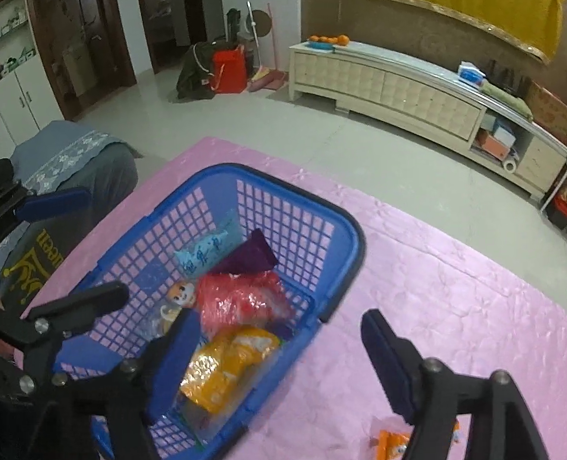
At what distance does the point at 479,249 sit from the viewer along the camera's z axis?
832mm

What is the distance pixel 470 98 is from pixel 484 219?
0.584 metres

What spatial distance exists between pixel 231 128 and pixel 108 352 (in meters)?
1.306

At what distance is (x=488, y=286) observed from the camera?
29.4cm

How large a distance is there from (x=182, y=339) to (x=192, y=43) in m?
3.627

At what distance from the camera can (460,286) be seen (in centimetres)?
29.8

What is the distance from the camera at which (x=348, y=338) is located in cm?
26.8

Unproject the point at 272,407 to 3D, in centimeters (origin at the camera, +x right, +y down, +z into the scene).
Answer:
(-1.1, 17.8, 22.3)

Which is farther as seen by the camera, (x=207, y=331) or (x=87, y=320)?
(x=207, y=331)

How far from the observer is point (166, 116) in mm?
1497

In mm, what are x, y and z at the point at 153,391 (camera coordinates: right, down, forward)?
(-39, 48, 61)

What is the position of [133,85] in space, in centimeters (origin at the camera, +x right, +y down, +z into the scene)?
(-150.4, -149.3, 206.9)

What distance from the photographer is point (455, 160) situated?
3.784 ft

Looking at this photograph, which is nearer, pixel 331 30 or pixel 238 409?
pixel 238 409

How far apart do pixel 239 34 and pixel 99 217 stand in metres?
1.597

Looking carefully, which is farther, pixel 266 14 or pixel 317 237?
pixel 266 14

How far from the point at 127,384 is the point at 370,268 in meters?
0.306

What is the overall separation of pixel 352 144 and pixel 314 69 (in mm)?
508

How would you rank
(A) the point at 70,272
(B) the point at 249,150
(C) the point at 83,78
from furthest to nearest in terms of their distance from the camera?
(C) the point at 83,78 > (B) the point at 249,150 > (A) the point at 70,272

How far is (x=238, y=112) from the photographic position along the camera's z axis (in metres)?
1.438

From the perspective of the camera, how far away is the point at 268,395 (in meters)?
0.131

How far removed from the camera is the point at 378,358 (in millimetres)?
88

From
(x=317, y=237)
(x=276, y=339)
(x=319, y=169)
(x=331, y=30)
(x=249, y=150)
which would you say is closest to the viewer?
(x=276, y=339)
